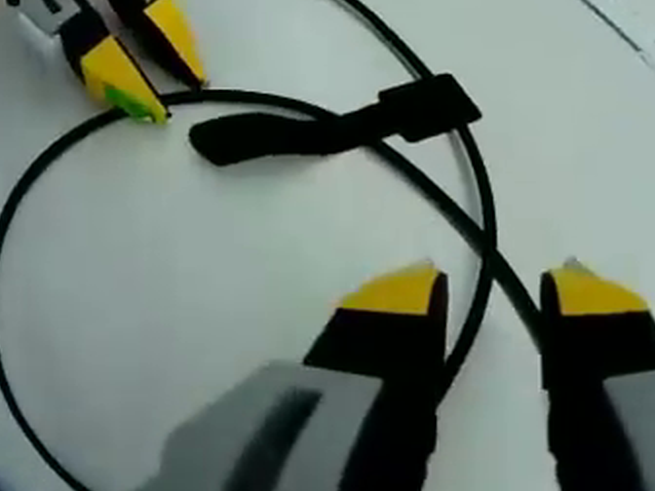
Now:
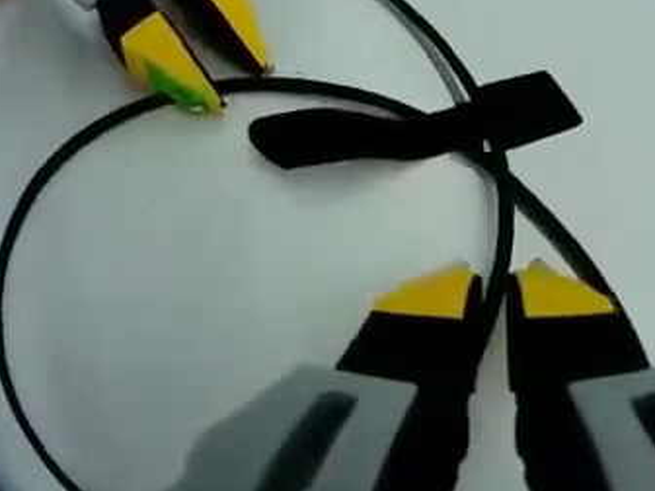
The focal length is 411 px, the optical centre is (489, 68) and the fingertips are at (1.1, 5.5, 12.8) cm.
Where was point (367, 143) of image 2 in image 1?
[287, 141]
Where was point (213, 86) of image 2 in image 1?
[159, 99]
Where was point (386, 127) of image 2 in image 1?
[303, 127]
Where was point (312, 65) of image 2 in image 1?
[243, 76]
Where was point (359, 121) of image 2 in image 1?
[281, 122]
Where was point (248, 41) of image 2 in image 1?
[188, 60]
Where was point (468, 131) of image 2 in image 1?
[375, 128]
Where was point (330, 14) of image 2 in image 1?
[260, 29]
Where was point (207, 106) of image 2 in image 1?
[155, 116]
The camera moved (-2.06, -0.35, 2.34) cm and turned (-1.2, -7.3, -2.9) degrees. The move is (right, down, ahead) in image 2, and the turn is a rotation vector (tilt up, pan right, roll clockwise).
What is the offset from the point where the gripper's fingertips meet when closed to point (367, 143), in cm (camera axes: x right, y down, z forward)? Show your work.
In image 1: (287, 141)
Lens distortion: too large to triangulate
Depth by eye ≈ 14.0 cm
Right of the camera ≈ -4.3 cm
Down from the camera ≈ 2.6 cm
Offset = (right, down, depth) - fingertips = (-4.3, 2.6, 14.0) - (1.1, 5.5, 12.8) = (-5.4, -2.9, 1.2) cm
Would closing now pinch that exact spot? no
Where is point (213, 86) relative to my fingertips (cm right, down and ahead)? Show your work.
In image 1: (159, 99)
Lens distortion: too large to triangulate
Depth by eye ≈ 13.3 cm
Right of the camera ≈ -10.7 cm
Down from the camera ≈ 0.7 cm
Offset = (right, down, depth) - fingertips = (-10.7, 0.7, 13.3) - (1.1, 5.5, 12.8) = (-11.8, -4.8, 0.5) cm
Would closing now pinch that exact spot? no
